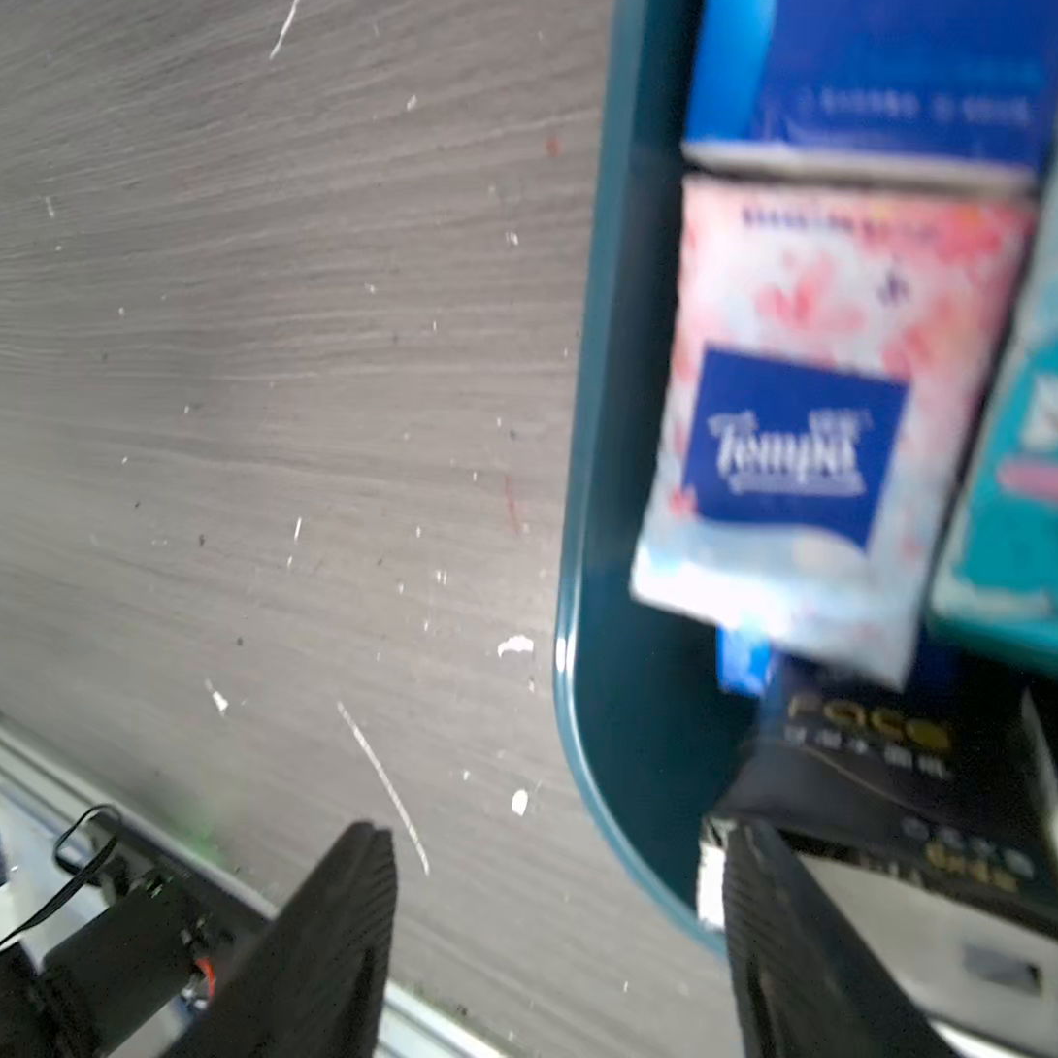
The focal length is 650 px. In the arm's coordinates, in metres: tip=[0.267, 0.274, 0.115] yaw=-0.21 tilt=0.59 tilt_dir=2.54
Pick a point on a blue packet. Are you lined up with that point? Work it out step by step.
Blue packet: pixel (882, 25)
Spot straight below the gripper: (776, 593)
Error right in the picture ≈ 0.023 m
Error up in the picture ≈ 0.108 m
Picture right, in the arm's axes = (cos(yaw), sin(yaw)) = (cos(-0.21), sin(-0.21)) = (0.978, -0.208)
Picture up, in the arm's axes = (-sin(yaw), cos(yaw)) = (0.208, 0.978)
Move = error right × picture right + error up × picture up = 0.023 × (0.978, -0.208) + 0.108 × (0.208, 0.978) = (0.045, 0.101) m
Target = tip + move = (0.267, 0.274) + (0.045, 0.101) = (0.312, 0.375) m
Length of the move = √(0.045² + 0.101²) = 0.111 m
Lined up (within 0.02 m)? 0.111 ≥ 0.02, so no
